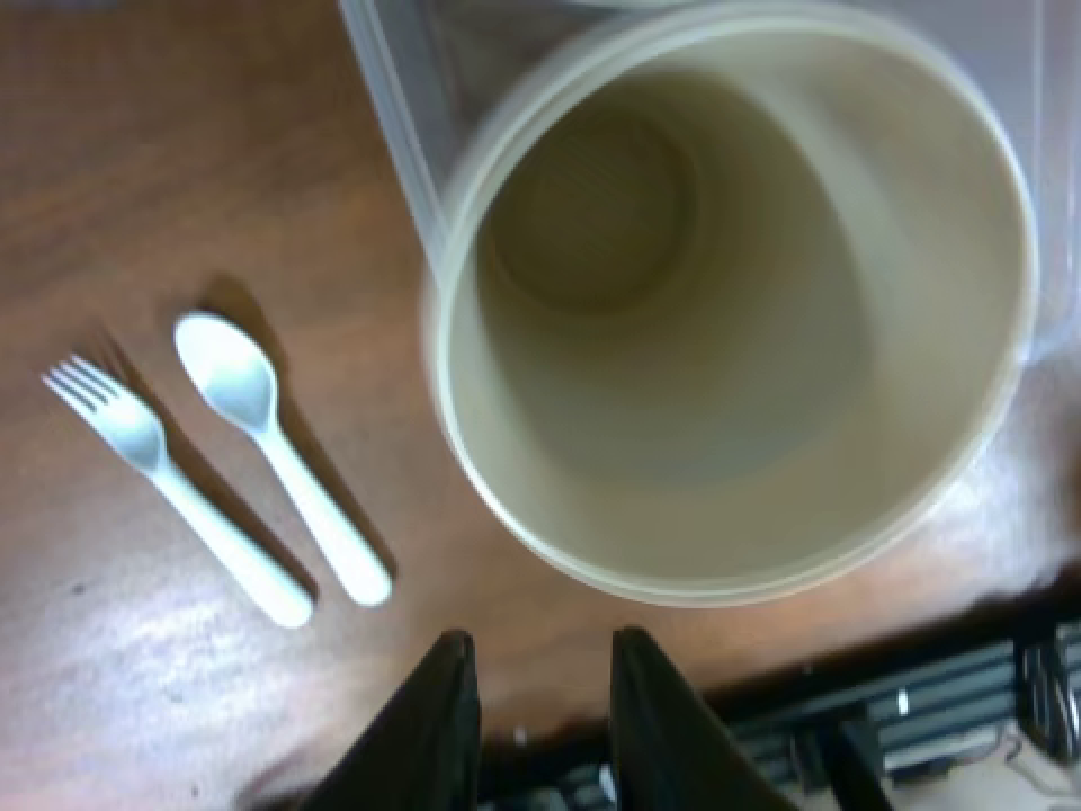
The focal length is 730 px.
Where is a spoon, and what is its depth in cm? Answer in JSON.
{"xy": [226, 363], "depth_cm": 30.7}
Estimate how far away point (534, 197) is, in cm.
27.9
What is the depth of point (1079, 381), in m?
0.340
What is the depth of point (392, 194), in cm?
29.0
